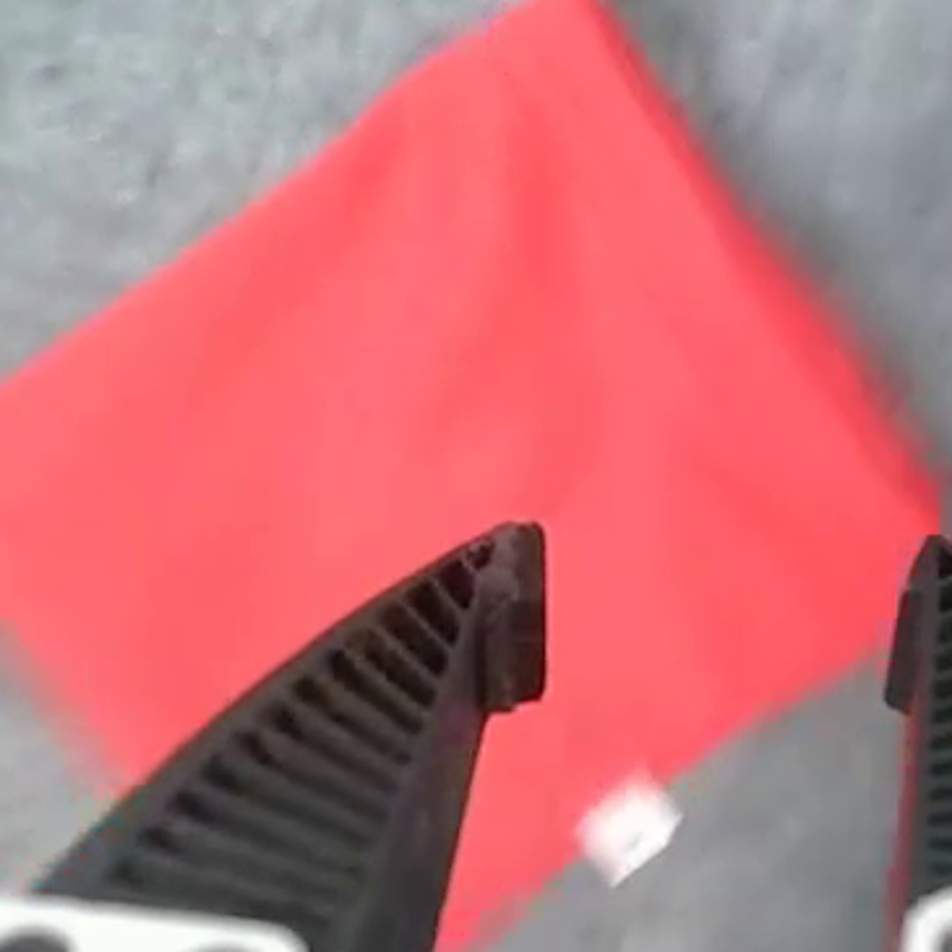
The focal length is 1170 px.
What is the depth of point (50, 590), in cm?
25.0
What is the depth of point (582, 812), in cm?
25.7
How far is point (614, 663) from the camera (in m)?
0.26
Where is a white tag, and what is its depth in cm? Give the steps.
Location: (632, 822)
Edges: (589, 859), (668, 795)
Apparent span = √((668 - 589)² + (859 - 795)²) = 102 px
Physical span ≈ 2.2 cm
Depth = focal length × physical span / apparent span = 1170 × 2.2 / 102 = 25.2 cm
